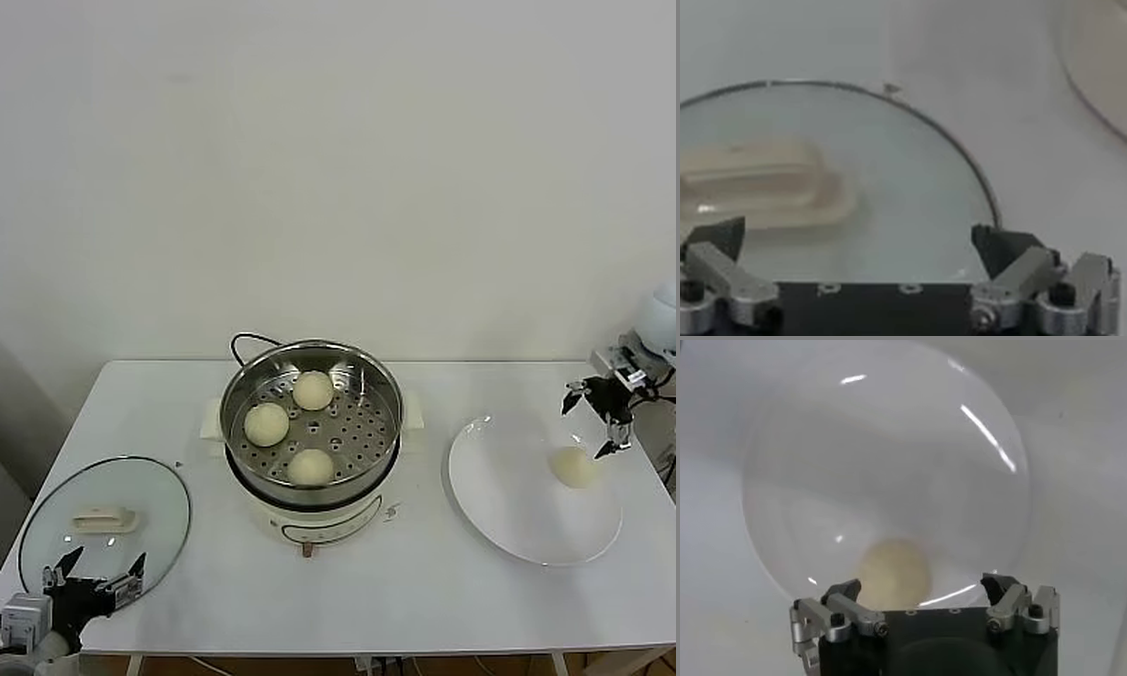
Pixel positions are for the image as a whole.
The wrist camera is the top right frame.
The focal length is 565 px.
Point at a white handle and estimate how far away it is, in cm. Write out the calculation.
Location: (747, 186)
Edges: (744, 145), (758, 228)
Size in the image = sqrt((758 - 744)**2 + (228 - 145)**2) = 84 px
Real size ~ 4.7 cm
Depth = focal length * real size / size in the image = 565 * 4.7 / 84 = 31.6 cm
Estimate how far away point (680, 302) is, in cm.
14.9
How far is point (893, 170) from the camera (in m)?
0.370
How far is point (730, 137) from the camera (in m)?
0.406
